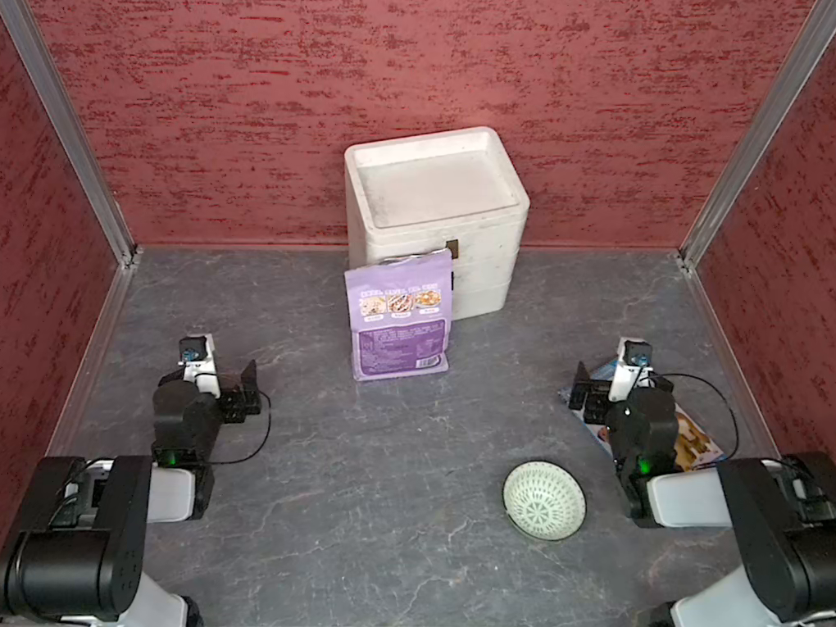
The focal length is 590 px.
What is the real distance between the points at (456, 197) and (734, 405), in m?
0.598
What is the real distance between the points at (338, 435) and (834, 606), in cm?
66.2
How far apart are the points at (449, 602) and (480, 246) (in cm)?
53.2
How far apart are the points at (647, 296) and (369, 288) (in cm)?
59.2
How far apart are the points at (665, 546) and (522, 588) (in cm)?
22.3
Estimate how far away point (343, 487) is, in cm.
91.1
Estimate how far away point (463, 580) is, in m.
0.829
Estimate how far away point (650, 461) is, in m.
0.737
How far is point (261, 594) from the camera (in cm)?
81.4
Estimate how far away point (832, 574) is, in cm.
45.2
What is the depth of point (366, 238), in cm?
92.4
